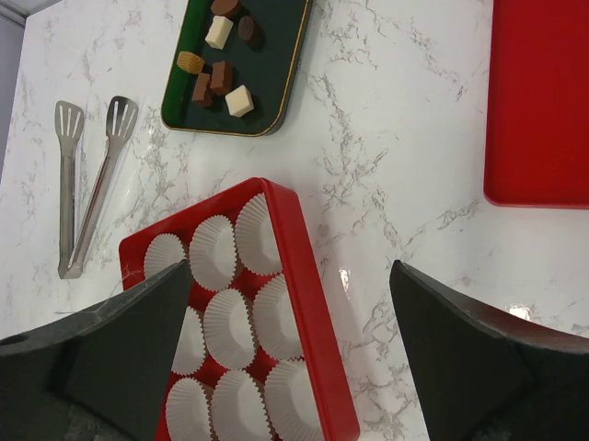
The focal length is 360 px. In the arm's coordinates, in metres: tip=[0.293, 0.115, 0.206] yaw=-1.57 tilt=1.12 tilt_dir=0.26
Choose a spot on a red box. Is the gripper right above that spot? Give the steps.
Red box: pixel (334, 401)
Spot straight below the gripper: (393, 280)
Offset right in the picture ≈ -0.044 m
Offset up in the picture ≈ -0.096 m
Picture right, in the arm's axes = (cos(yaw), sin(yaw)) = (cos(-1.57), sin(-1.57)) = (0.001, -1.000)
Picture up, in the arm's axes = (-sin(yaw), cos(yaw)) = (1.000, 0.001)
Move = offset right × picture right + offset up × picture up = -0.044 × (0.001, -1.000) + (-0.096) × (1.000, 0.001) = (-0.096, 0.044) m
Goal = tip + move = (0.293, 0.115) + (-0.096, 0.044) = (0.197, 0.159) m
Distance to move = √((-0.096)² + 0.044²) = 0.106 m
Lined up (within 0.02 m)? 0.106 ≥ 0.02, so no
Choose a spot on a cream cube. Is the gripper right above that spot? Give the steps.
Cream cube: pixel (240, 103)
Spot straight below the gripper: (393, 280)
Offset right in the picture ≈ -0.150 m
Offset up in the picture ≈ 0.197 m
Picture right, in the arm's axes = (cos(yaw), sin(yaw)) = (cos(-1.57), sin(-1.57)) = (0.001, -1.000)
Picture up, in the arm's axes = (-sin(yaw), cos(yaw)) = (1.000, 0.001)
Move = offset right × picture right + offset up × picture up = -0.150 × (0.001, -1.000) + 0.197 × (1.000, 0.001) = (0.197, 0.150) m
Goal = tip + move = (0.293, 0.115) + (0.197, 0.150) = (0.490, 0.265) m
Distance to move = √(0.197² + 0.150²) = 0.248 m
Lined up (within 0.02 m)? 0.248 ≥ 0.02, so no
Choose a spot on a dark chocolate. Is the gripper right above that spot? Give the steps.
Dark chocolate: pixel (222, 82)
Spot straight below the gripper: (393, 280)
Offset right in the picture ≈ -0.178 m
Offset up in the picture ≈ 0.231 m
Picture right, in the arm's axes = (cos(yaw), sin(yaw)) = (cos(-1.57), sin(-1.57)) = (0.001, -1.000)
Picture up, in the arm's axes = (-sin(yaw), cos(yaw)) = (1.000, 0.001)
Move = offset right × picture right + offset up × picture up = -0.178 × (0.001, -1.000) + 0.231 × (1.000, 0.001) = (0.231, 0.178) m
Goal = tip + move = (0.293, 0.115) + (0.231, 0.178) = (0.524, 0.293) m
Distance to move = √(0.231² + 0.178²) = 0.292 m
Lined up (within 0.02 m)? 0.292 ≥ 0.02, so no
